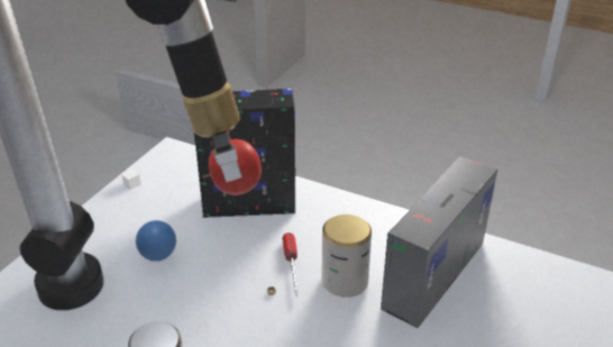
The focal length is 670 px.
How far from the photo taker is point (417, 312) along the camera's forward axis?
982 mm

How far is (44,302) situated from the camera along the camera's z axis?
1011 millimetres

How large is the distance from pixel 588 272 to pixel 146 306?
27.17 inches

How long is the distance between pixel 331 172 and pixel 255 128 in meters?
1.82

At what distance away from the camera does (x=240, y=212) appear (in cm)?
119.7

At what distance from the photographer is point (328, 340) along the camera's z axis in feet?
3.21

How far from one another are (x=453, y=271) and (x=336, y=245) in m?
0.19

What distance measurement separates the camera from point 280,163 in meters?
1.14

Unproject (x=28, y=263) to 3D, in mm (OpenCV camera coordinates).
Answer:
(-411, 134, 972)

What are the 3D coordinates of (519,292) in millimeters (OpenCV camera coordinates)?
(321, 180, 1061)

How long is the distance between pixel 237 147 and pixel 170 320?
1.070 feet

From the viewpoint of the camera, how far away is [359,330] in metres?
0.99

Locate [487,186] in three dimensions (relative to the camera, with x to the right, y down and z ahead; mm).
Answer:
(273, 20, 1047)

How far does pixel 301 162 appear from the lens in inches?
116.94

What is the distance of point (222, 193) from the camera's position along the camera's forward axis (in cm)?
116.9

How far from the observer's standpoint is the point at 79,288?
100.6 centimetres

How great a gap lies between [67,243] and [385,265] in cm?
45.8
